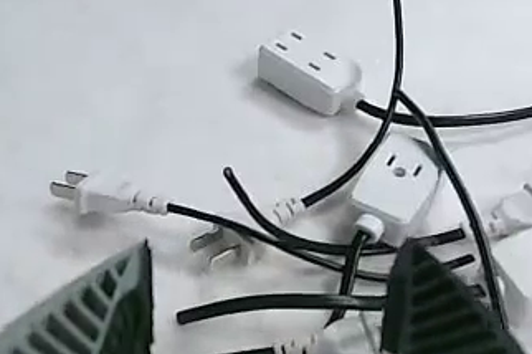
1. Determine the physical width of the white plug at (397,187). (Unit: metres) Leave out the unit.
0.03
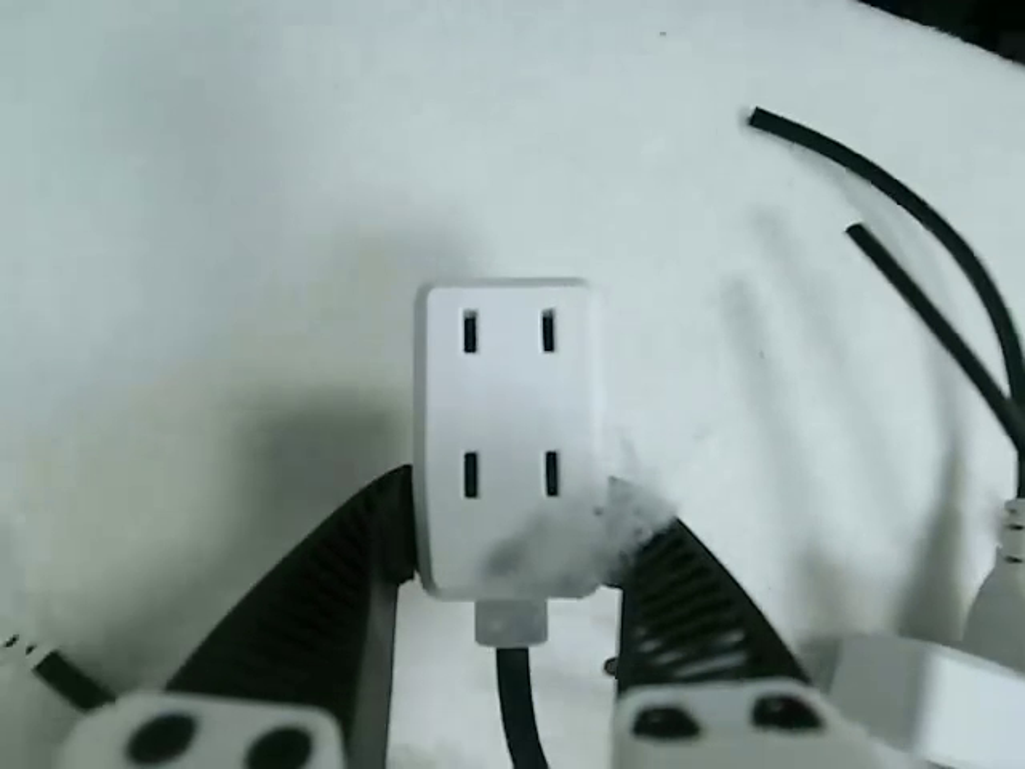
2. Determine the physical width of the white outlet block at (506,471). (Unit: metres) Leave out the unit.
0.03
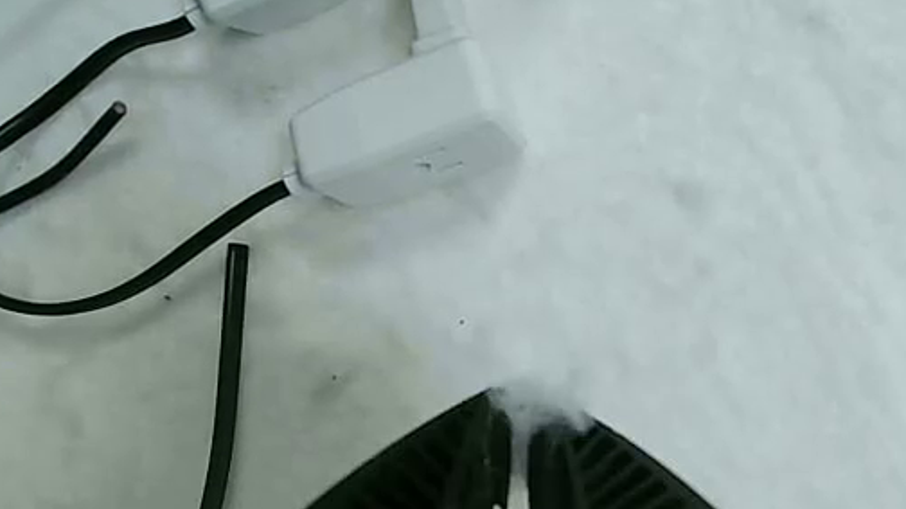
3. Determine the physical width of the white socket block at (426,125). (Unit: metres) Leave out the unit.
0.03
